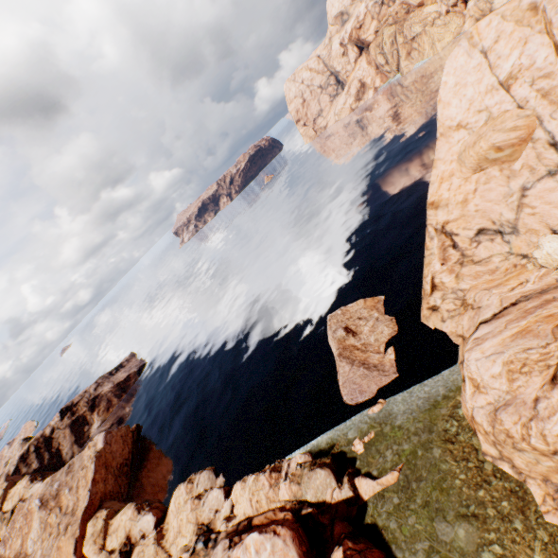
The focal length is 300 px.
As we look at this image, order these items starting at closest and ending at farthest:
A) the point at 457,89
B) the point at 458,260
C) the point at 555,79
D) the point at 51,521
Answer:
the point at 555,79
the point at 457,89
the point at 458,260
the point at 51,521

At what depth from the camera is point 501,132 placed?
21.5m

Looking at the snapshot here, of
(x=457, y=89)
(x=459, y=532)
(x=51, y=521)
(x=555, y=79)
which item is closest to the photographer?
(x=459, y=532)

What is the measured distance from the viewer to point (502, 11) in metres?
20.1

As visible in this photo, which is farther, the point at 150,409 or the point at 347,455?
the point at 150,409

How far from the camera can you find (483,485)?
1755 centimetres

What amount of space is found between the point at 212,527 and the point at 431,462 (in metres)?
22.8

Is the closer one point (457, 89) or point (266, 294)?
point (457, 89)

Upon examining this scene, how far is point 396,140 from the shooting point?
2840 inches

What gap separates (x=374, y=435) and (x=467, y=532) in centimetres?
997

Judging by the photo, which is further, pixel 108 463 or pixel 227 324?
pixel 227 324

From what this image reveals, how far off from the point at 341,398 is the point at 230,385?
915 inches

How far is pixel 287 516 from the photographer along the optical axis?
23.0 m

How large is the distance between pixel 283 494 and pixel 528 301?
79.0ft

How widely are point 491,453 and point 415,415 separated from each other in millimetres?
6835

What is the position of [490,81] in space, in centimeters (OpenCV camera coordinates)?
(1569, -1462, 2194)

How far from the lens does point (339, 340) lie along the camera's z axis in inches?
1427

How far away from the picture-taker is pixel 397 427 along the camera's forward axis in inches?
992

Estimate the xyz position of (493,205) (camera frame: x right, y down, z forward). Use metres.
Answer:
(18.48, -6.32, 25.57)

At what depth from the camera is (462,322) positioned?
26.7 m

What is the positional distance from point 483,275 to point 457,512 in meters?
18.9

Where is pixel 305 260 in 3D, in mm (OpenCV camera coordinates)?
(5589, -3795, 61978)

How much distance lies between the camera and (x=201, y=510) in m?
32.3
